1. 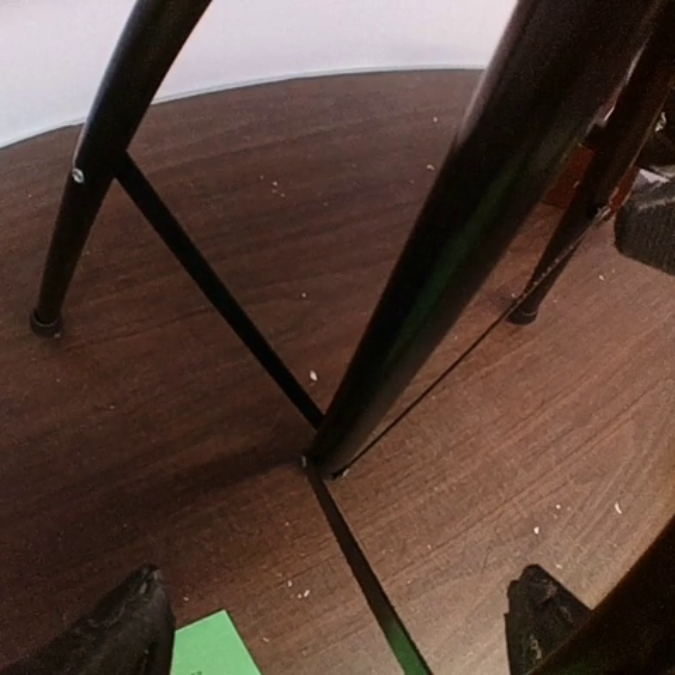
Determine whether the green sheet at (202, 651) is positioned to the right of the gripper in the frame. No.
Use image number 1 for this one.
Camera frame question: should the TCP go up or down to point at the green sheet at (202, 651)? Down.
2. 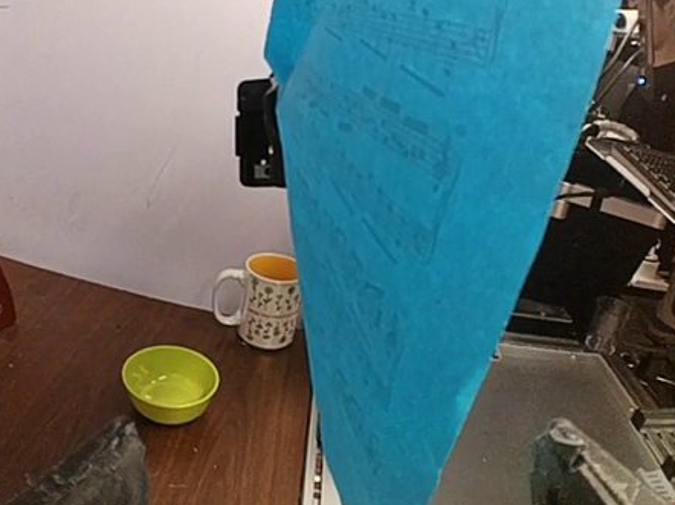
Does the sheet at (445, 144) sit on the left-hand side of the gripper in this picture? No.
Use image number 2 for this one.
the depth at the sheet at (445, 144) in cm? About 9.4 centimeters.
